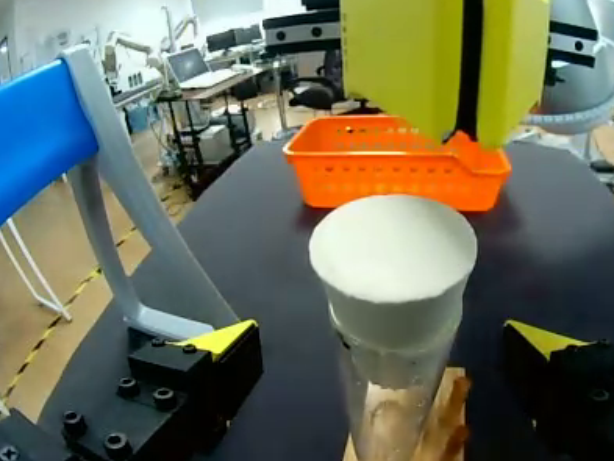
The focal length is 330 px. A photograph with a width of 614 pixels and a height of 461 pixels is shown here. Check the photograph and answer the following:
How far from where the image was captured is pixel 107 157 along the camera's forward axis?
7.08 inches

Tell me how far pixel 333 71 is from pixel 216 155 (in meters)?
1.094

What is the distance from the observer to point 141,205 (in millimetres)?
201

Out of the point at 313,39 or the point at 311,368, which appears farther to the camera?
the point at 311,368

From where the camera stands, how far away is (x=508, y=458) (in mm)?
160

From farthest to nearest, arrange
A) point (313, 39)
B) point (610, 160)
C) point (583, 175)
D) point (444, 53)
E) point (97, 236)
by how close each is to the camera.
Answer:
1. point (610, 160)
2. point (583, 175)
3. point (97, 236)
4. point (313, 39)
5. point (444, 53)

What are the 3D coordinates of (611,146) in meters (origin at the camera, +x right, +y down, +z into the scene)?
(2.786, -0.755, 2.035)

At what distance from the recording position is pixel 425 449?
17.7 cm

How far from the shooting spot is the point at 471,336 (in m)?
0.255

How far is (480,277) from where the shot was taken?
0.307 m

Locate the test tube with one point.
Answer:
[386,414]

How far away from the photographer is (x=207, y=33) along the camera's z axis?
5136 mm

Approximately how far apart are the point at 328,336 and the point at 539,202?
0.351 meters

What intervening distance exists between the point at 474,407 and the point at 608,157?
3.015m

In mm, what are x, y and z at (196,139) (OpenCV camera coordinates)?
(-720, -548, 1966)

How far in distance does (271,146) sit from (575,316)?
0.628 meters

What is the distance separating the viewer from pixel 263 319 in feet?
1.047

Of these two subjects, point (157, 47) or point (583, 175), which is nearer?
point (583, 175)
